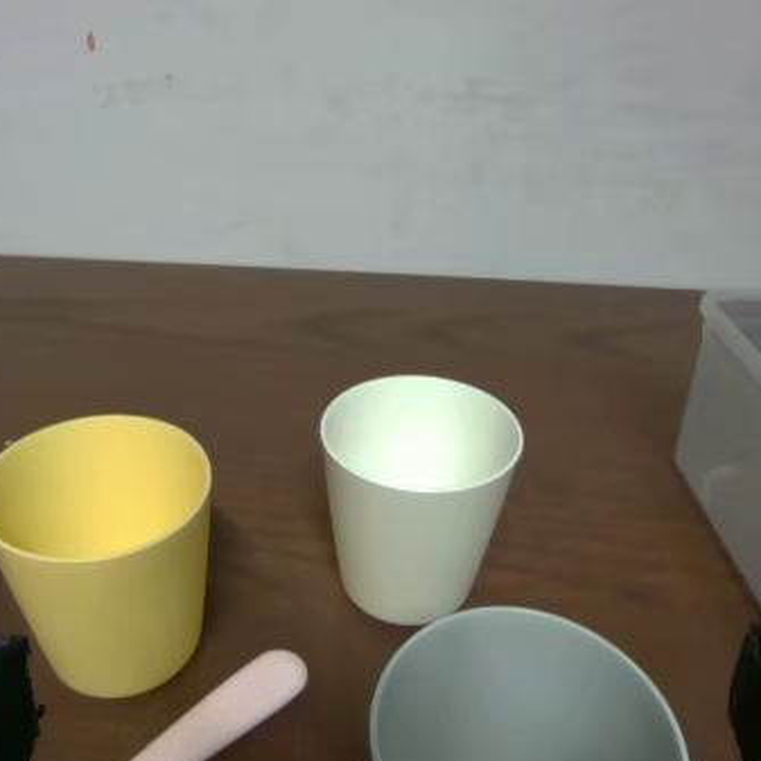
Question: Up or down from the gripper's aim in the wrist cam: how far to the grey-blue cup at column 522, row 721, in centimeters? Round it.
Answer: Approximately 11 cm down.

